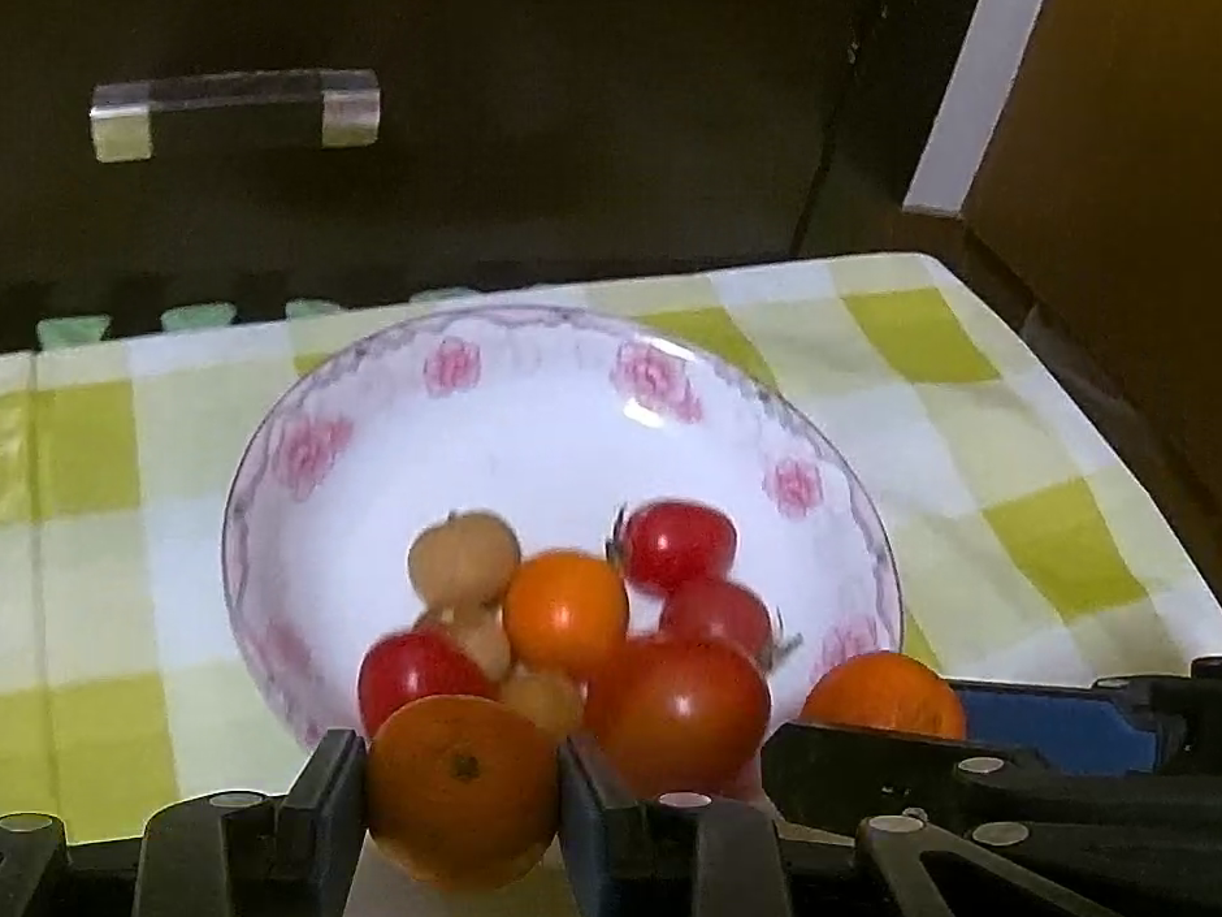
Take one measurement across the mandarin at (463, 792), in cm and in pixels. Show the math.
Actual span ≈ 3.0 cm
Edge pixels: (463, 695), (463, 891)
Apparent span = 891 − 695 = 196 px
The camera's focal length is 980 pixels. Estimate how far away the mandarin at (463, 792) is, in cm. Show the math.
Distance from the camera = focal length × actual span ÷ apparent span = 980 × 3.0 ÷ 196 = 15.0 cm
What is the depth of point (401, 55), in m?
0.289
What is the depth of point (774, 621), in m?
0.272
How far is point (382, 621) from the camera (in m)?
0.259
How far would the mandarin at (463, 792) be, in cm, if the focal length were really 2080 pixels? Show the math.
Distance from the camera = focal length × actual span ÷ apparent span = 2080 × 3.0 ÷ 196 = 31.8 cm
